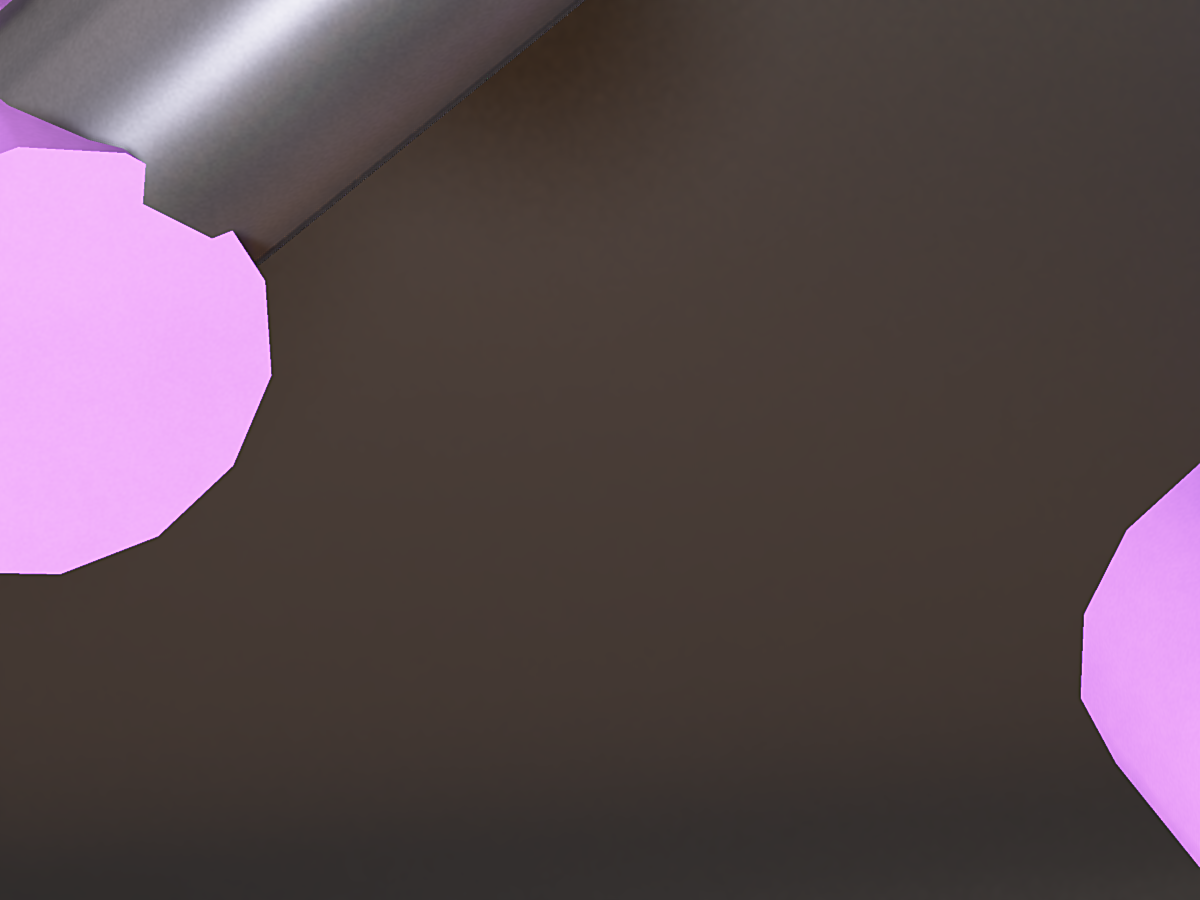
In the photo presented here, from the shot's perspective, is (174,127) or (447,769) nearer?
(174,127)

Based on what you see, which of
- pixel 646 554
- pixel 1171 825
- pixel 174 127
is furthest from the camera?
pixel 646 554

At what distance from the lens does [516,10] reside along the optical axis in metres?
0.567

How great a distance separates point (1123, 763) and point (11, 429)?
0.592 ft

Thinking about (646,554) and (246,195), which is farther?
(646,554)

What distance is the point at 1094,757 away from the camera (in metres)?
0.835

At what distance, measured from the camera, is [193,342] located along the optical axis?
593 mm

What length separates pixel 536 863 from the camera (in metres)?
0.884

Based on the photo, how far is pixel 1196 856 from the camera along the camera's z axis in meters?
0.625

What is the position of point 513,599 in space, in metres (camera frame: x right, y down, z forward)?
(-0.017, 0.030, 0.842)

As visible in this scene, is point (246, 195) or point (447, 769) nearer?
point (246, 195)

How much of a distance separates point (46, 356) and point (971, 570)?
0.903 ft

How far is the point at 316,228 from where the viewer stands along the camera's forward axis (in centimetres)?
79.8

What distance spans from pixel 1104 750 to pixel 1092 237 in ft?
0.400

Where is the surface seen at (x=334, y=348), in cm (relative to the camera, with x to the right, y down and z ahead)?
(-5.2, -2.0, 81.4)

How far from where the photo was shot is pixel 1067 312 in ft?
2.541

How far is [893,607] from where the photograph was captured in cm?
82.4

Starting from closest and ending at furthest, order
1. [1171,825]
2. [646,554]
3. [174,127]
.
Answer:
1. [174,127]
2. [1171,825]
3. [646,554]

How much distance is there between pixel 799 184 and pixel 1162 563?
0.547ft

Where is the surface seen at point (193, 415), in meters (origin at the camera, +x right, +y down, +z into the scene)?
(-0.058, -0.005, 0.599)

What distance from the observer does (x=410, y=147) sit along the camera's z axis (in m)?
0.783

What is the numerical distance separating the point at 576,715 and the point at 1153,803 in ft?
0.777
